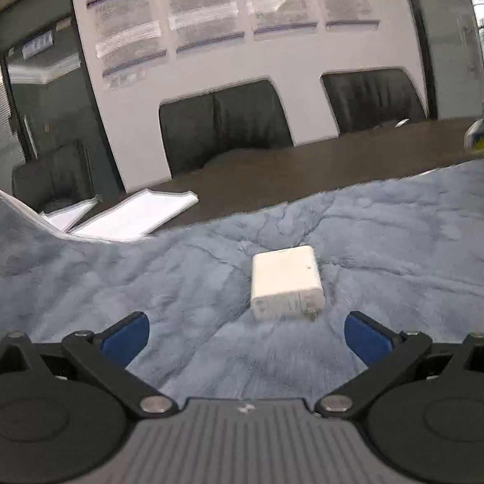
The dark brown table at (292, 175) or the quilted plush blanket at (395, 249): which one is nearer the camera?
quilted plush blanket
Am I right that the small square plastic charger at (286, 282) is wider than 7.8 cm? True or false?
false
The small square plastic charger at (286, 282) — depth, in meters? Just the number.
0.213
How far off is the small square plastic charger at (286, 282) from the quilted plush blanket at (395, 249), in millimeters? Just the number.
97
